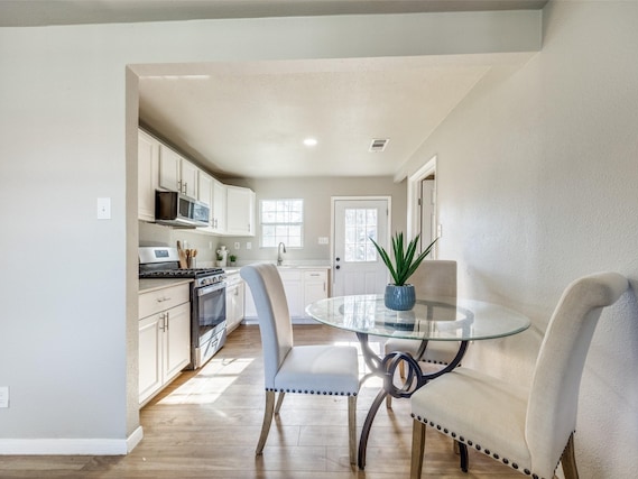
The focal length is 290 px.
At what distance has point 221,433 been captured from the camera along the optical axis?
172 cm

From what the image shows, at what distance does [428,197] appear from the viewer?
3553 mm

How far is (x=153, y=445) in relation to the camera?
1.64m

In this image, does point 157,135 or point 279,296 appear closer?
point 279,296

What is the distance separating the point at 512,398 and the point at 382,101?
6.64 ft

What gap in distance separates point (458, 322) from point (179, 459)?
158 centimetres

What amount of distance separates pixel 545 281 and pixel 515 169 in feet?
2.04

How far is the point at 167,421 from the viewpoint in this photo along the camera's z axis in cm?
186

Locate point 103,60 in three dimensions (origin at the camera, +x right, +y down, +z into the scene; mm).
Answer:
(-1125, -942, 1571)

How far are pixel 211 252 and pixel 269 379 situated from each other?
3.21 meters

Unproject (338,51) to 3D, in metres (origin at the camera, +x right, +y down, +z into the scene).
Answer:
(0.10, -0.96, 1.47)

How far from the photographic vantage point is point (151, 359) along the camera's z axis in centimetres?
207

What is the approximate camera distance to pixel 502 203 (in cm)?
167

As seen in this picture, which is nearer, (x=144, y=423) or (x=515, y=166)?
(x=515, y=166)

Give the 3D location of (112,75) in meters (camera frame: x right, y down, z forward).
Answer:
(-1.08, -0.86, 1.57)

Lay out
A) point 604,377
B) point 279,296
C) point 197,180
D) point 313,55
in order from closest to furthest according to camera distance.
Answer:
point 604,377
point 313,55
point 279,296
point 197,180

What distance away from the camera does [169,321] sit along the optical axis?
2268 millimetres

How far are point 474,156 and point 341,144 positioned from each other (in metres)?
1.50

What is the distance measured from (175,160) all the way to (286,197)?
2.04 meters

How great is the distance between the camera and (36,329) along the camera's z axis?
1.59 m

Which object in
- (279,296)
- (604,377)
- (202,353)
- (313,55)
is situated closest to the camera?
(604,377)

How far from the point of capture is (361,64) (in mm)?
1525

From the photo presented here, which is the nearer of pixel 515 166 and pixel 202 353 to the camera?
pixel 515 166
